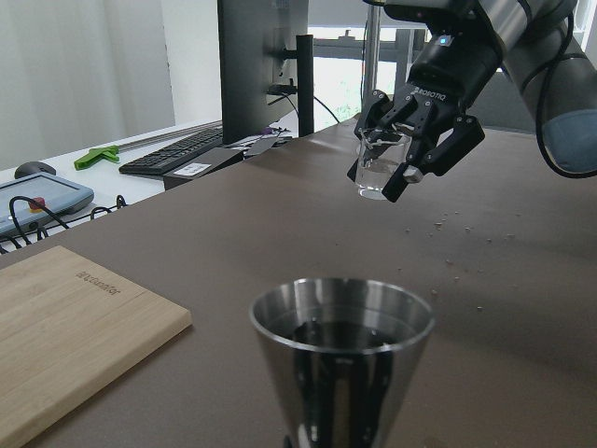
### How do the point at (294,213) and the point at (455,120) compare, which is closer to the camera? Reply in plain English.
It looks like the point at (455,120) is nearer.

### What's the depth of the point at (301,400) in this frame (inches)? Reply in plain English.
Close to 6.3 inches.

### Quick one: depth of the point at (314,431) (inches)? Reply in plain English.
That's 6.7 inches.

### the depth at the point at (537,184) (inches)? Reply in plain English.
Estimated at 31.4 inches.

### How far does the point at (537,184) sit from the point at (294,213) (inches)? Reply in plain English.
My estimate is 18.3 inches.

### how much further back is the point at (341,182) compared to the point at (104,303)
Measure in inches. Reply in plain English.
14.3 inches more distance.

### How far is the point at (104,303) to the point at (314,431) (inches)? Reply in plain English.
Estimated: 13.3 inches.

